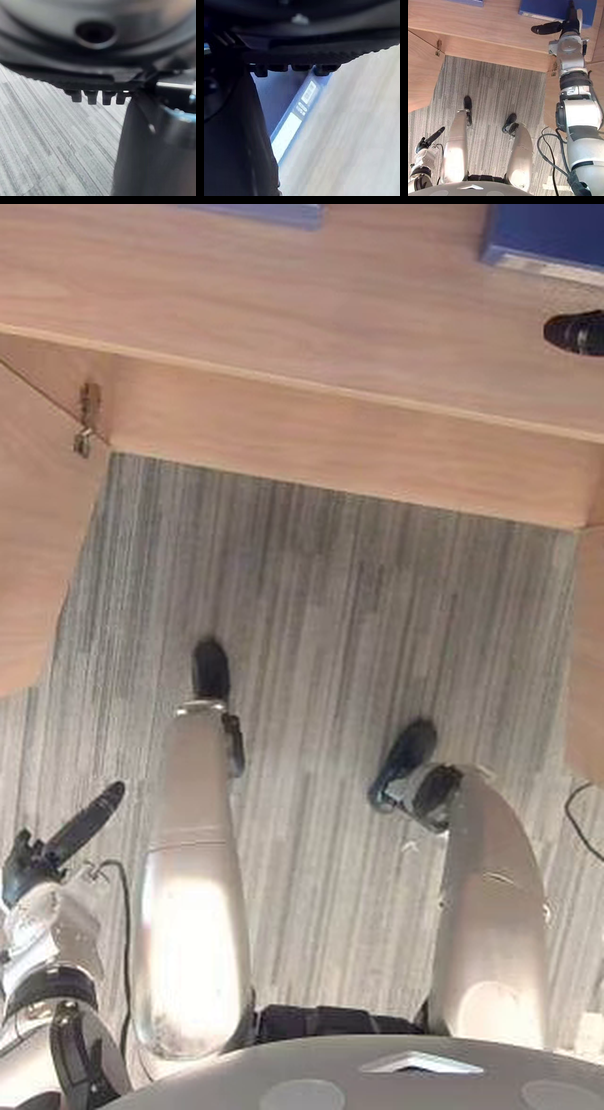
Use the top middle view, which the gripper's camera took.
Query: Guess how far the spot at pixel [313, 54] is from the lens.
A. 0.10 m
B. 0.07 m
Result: B
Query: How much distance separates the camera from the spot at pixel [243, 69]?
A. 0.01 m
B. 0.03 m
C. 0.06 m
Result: C
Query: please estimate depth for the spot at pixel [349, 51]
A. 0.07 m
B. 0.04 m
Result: A
